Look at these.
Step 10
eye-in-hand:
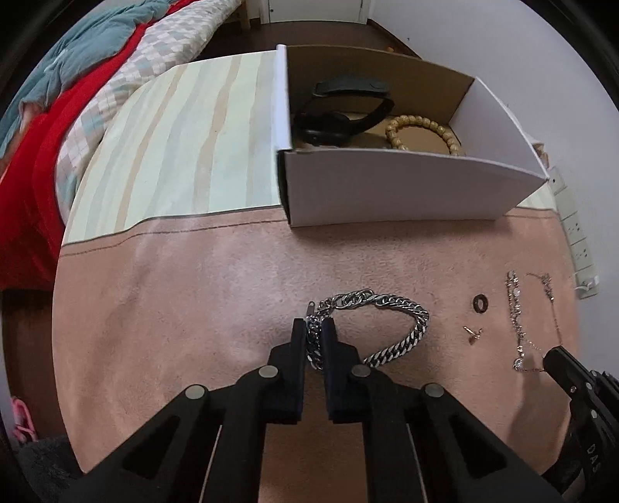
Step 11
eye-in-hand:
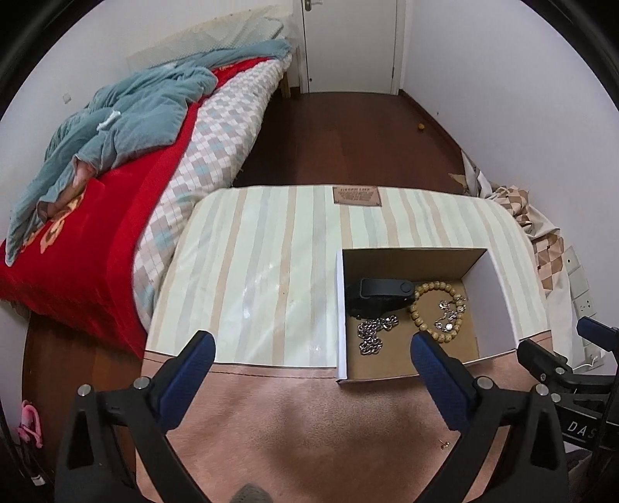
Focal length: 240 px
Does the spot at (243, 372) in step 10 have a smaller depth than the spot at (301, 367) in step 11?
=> yes
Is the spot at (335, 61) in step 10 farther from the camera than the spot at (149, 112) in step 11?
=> no
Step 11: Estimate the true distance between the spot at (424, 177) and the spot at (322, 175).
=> approx. 21.3 inches
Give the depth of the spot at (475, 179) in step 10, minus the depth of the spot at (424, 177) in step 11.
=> -38.4 inches
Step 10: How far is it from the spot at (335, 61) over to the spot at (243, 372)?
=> approx. 8.8 inches
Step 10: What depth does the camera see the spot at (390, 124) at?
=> approx. 6.9 inches
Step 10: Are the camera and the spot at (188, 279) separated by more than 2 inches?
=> yes
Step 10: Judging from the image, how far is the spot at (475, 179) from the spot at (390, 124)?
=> approx. 4.2 inches
